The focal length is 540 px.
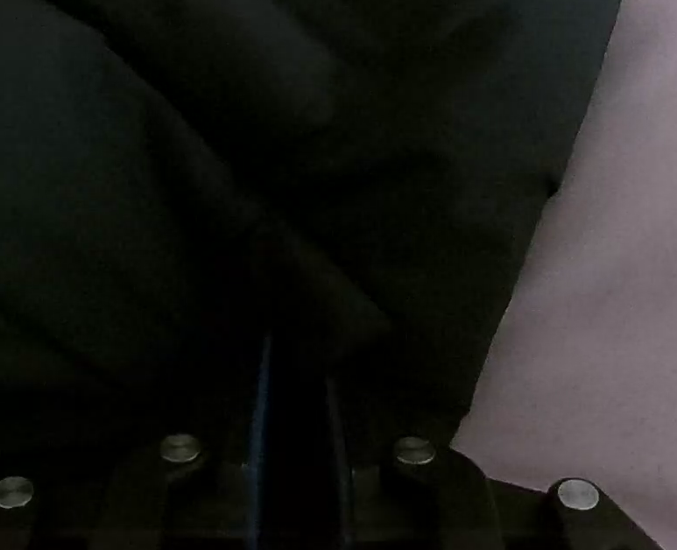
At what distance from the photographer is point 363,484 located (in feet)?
0.247

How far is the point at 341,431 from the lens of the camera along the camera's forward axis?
0.085 m

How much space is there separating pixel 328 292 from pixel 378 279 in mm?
10

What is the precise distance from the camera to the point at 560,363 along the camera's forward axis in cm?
10.9

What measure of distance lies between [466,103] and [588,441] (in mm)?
76

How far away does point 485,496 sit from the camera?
0.228 ft

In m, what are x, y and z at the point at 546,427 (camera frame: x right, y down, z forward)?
(0.044, 0.033, 0.105)

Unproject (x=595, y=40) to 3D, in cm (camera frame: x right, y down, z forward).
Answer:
(6.8, -5.8, 11.8)

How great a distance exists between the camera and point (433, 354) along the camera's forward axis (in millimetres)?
104

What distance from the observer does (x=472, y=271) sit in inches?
4.09

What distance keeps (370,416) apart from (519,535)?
0.107 feet

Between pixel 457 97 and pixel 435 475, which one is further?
pixel 457 97

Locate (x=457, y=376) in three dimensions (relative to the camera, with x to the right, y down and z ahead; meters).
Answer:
(0.024, 0.020, 0.105)

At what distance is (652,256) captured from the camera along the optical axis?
0.110m

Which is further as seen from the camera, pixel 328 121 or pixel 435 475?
pixel 328 121

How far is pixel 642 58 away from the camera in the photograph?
0.120 meters

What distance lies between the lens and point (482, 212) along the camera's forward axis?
10.4 centimetres

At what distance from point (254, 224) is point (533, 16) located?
0.080 metres

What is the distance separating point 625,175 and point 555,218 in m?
0.022
